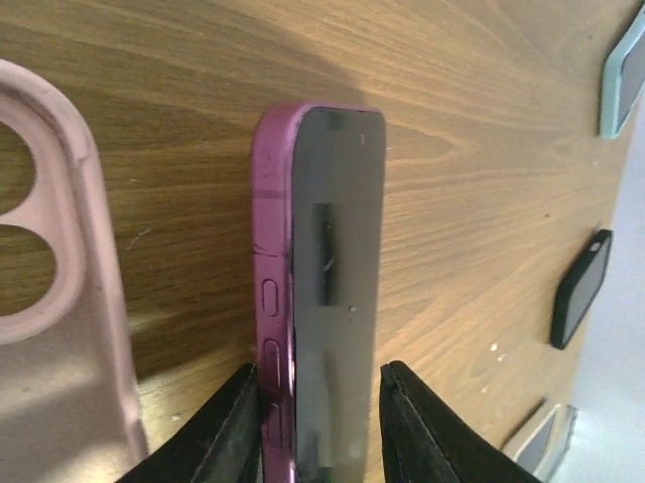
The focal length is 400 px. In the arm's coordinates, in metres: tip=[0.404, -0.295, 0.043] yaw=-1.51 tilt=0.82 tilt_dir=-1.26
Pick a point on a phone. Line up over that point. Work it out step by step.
Phone: pixel (581, 284)
Spot straight below the gripper: (324, 387)
Offset right in the picture ≈ 0.362 m
Offset up in the picture ≈ -0.078 m (measured parallel to the ground, though from here the point appears above the landing spot)
Picture right, in the arm's axes = (cos(yaw), sin(yaw)) = (cos(-1.51), sin(-1.51)) = (0.061, -0.998)
Picture up, in the arm's axes = (-sin(yaw), cos(yaw)) = (0.998, 0.061)
Move = offset right · picture right + offset up · picture up = 0.362 · (0.061, -0.998) + (-0.078) · (0.998, 0.061) = (-0.056, -0.366) m
Target = tip + move = (0.404, -0.295) + (-0.056, -0.366) = (0.348, -0.661) m
Length of the move = √((-0.056)² + (-0.366)²) = 0.370 m
Lined up to begin with (within 0.02 m)? 0.370 ≥ 0.02, so no
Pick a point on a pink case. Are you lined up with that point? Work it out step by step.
Pink case: pixel (71, 420)
Spot straight below the gripper: (324, 387)
Offset right in the picture ≈ -0.047 m
Offset up in the picture ≈ 0.003 m
Picture right, in the arm's axes = (cos(yaw), sin(yaw)) = (cos(-1.51), sin(-1.51)) = (0.061, -0.998)
Picture up, in the arm's axes = (-sin(yaw), cos(yaw)) = (0.998, 0.061)
Move = offset right · picture right + offset up · picture up = -0.047 · (0.061, -0.998) + 0.003 · (0.998, 0.061) = (0.000, 0.047) m
Target = tip + move = (0.404, -0.295) + (0.000, 0.047) = (0.404, -0.248) m
Length of the move = √(0.000² + 0.047²) = 0.047 m
Lined up (within 0.02 m)? 0.047 ≥ 0.02, so no
